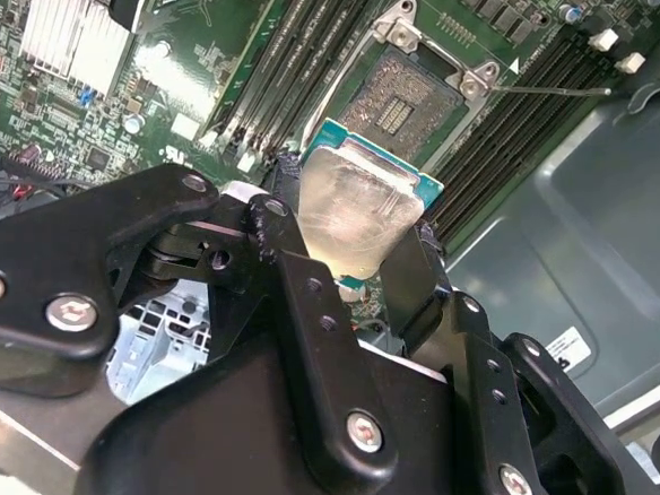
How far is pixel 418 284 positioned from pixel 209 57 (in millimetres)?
168

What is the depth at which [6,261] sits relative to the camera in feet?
0.199

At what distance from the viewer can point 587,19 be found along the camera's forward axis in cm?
21.1

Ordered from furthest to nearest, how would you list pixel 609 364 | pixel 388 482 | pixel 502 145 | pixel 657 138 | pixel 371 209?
pixel 502 145
pixel 657 138
pixel 609 364
pixel 371 209
pixel 388 482

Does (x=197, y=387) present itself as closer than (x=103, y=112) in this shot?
Yes

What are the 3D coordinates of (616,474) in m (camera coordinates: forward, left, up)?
(0.086, -0.054, -0.043)

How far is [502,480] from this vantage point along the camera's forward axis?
67 millimetres

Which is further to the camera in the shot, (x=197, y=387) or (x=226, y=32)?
(x=226, y=32)

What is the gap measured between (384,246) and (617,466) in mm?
87

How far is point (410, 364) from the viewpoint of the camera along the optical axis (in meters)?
0.093

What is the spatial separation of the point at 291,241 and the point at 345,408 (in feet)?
0.153

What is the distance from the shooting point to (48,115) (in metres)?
0.242

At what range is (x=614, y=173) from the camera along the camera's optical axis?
0.731 ft

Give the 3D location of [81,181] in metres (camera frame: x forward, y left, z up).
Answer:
(0.263, 0.149, 0.040)

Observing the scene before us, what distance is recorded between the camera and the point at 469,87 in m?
0.235

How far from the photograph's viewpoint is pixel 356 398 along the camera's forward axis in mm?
67

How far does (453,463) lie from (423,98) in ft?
0.666

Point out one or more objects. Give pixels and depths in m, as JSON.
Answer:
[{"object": "cpu", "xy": [356, 197], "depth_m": 0.143}, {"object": "thin lever", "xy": [548, 90], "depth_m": 0.239}]
